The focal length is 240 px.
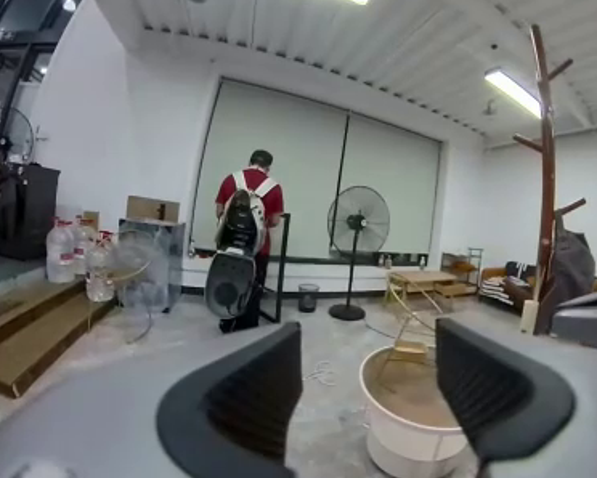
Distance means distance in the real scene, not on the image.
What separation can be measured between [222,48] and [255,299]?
281.2cm

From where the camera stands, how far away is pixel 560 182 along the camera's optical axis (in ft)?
6.490

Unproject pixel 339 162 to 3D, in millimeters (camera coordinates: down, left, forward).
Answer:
(-1029, -524, 3122)

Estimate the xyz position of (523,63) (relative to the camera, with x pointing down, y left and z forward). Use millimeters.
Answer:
(-1732, -2108, 1286)

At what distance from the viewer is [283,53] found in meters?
2.461

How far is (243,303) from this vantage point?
168.7 cm

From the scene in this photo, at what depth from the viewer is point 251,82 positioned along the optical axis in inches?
105.38

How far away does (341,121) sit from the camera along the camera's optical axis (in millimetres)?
3042

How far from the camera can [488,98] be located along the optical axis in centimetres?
211.5

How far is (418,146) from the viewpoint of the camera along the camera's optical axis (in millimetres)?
3270

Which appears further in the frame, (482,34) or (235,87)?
(235,87)

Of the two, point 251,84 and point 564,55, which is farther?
point 251,84

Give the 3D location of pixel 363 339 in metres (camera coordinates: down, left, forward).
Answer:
(0.922, -0.545, 2.081)

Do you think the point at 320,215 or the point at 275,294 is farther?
the point at 320,215

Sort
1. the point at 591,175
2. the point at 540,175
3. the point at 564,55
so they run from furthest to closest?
the point at 540,175, the point at 591,175, the point at 564,55

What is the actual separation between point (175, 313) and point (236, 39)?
9.656ft

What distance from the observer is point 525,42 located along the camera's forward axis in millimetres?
1020

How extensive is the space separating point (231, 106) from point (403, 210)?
2797 millimetres

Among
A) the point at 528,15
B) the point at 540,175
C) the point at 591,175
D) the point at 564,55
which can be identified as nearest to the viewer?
the point at 528,15

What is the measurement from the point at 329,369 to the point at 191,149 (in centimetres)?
255.3

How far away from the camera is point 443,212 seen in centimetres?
327.0

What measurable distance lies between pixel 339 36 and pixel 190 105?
1809mm

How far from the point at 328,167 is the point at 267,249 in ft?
5.402
